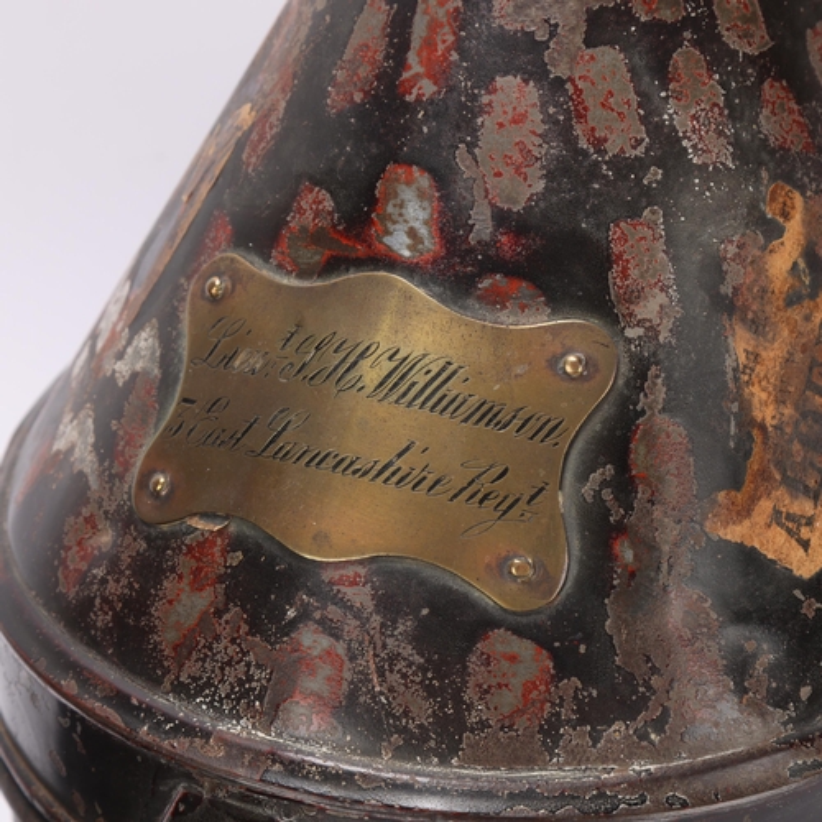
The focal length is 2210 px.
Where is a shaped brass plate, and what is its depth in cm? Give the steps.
Position in the image: (378, 426)
Opposite edges: (181, 390), (563, 459)
Apparent size = sqrt((563 - 181)^2 + (459 - 390)^2) = 388 px
True size ≈ 7.8 cm
Distance = focal length * true size / apparent size = 2210 * 7.8 / 388 = 44.4 cm
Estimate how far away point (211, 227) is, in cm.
47.7
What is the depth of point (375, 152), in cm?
45.2
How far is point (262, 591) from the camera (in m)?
0.450
